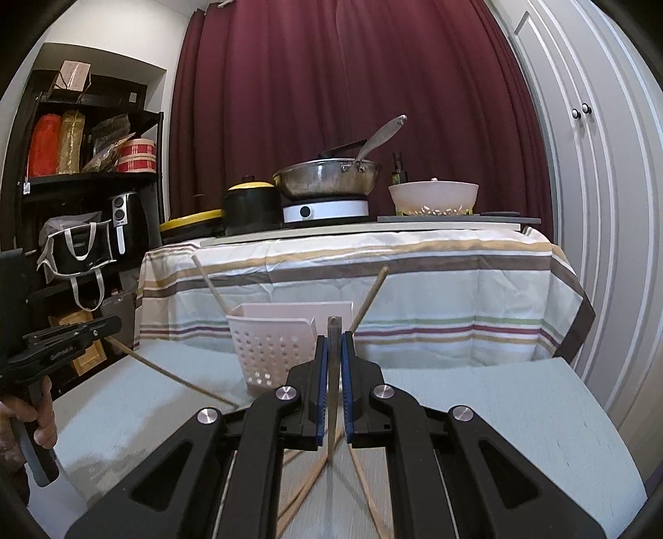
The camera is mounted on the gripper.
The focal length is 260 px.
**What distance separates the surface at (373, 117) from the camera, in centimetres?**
approx. 87.2 cm

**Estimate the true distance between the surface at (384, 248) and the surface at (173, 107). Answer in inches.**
approx. 56.3 in

